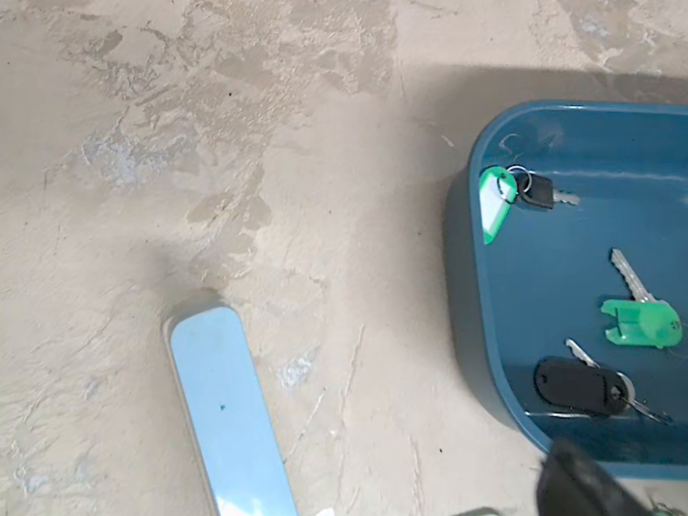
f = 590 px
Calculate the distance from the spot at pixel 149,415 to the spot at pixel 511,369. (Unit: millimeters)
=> It comes to 195mm.
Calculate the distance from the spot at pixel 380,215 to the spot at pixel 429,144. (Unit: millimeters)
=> It comes to 54mm.
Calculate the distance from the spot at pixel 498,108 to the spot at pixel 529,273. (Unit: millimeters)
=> It comes to 97mm.
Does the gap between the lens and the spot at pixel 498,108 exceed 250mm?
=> Yes
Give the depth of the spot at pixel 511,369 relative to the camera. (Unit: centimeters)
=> The spot at pixel 511,369 sits about 35.4cm away.
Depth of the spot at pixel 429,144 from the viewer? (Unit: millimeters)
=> Somewhere near 370mm.
